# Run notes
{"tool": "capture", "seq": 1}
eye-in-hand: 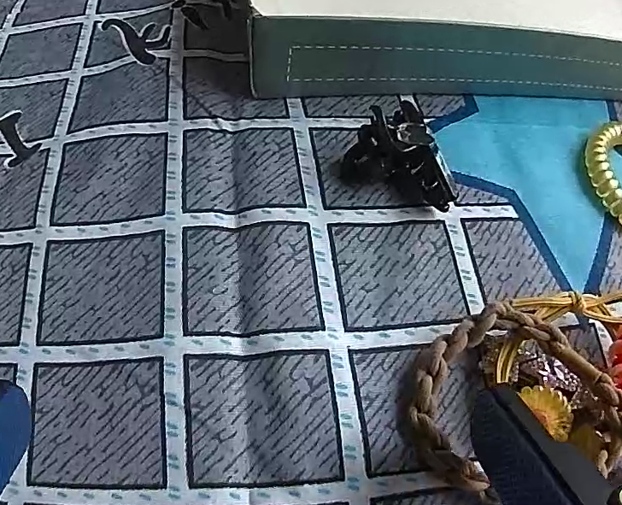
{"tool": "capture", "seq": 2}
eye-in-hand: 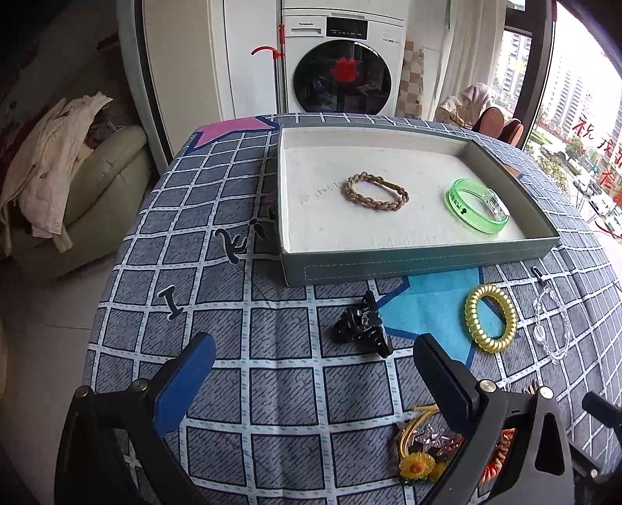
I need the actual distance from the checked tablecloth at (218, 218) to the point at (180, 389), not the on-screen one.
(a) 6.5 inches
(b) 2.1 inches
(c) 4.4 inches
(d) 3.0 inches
a
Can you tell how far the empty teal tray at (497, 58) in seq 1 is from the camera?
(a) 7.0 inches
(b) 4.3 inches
a
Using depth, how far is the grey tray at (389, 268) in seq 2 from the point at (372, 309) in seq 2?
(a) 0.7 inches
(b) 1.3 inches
b
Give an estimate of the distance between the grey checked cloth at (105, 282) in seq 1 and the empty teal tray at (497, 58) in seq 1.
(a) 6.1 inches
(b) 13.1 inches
a
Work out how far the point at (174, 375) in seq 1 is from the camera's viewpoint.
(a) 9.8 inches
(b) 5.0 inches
b
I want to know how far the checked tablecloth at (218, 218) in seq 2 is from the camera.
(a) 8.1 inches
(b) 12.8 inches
a
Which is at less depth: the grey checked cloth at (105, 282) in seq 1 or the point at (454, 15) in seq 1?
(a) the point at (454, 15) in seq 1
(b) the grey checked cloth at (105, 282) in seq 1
b
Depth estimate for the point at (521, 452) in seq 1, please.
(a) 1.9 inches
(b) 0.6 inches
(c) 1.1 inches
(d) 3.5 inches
d
